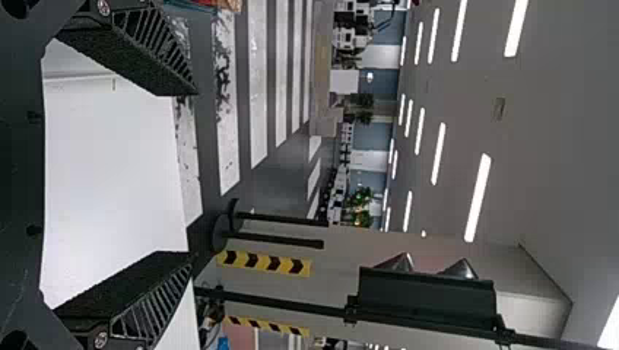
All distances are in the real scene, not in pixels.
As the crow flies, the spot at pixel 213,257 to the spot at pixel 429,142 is 19.5 ft.
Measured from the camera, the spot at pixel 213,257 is 8.5 ft away.
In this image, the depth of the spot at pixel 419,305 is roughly 5.6 ft.
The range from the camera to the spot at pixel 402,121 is 39.0 ft.
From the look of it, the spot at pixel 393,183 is 41.4 ft from the camera.
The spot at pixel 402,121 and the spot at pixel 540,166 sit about 30.9 ft from each other.
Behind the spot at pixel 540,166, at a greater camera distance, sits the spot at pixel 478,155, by 4.8 ft.
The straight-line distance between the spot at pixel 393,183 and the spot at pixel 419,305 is 36.9 ft.
